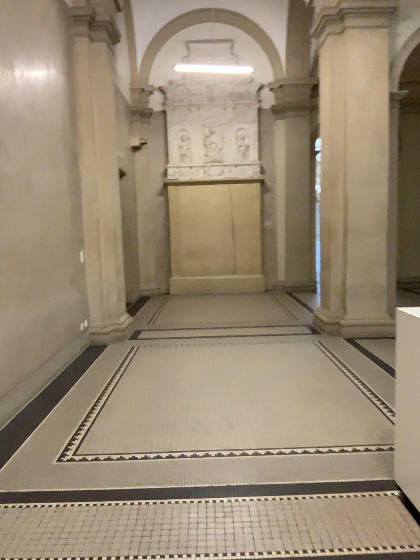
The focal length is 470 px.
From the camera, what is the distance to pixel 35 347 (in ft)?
13.9

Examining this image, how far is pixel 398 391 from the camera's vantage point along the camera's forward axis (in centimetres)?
249

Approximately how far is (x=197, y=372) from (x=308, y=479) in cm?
220

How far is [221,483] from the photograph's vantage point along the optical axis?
8.73 ft

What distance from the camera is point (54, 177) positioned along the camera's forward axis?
194 inches

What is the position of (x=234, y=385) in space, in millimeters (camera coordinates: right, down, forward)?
(214, 983, 4328)

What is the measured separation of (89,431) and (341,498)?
183 cm

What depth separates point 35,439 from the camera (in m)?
3.30

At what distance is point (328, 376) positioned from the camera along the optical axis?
448cm

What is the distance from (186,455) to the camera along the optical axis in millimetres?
3010

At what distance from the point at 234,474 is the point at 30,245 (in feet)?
8.96

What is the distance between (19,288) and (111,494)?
208cm

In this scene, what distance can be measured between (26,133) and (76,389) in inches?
92.5

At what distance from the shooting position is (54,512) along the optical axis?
8.02 feet

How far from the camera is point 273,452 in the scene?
2994 millimetres

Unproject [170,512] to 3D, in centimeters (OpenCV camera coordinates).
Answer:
(-21, 120, 241)

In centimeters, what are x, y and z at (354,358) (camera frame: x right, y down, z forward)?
(152, 85, 498)

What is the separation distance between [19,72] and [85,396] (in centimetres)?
286
